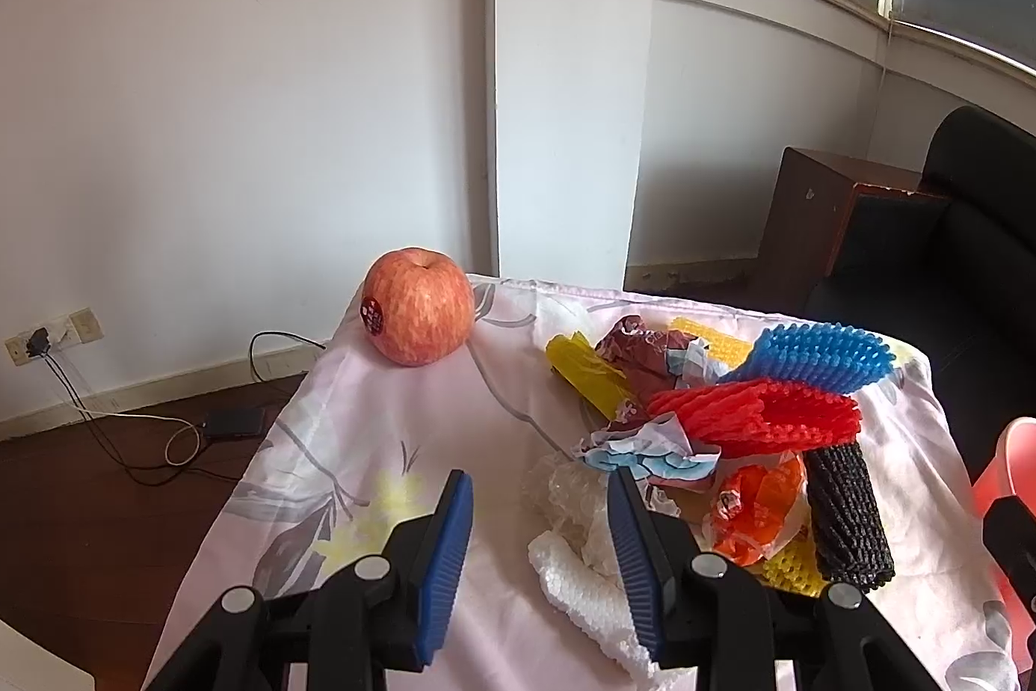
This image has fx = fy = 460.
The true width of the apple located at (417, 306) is 7.9cm.
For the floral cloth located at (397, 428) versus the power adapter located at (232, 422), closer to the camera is the floral cloth.
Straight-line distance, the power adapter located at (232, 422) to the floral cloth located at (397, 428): 85.0cm.
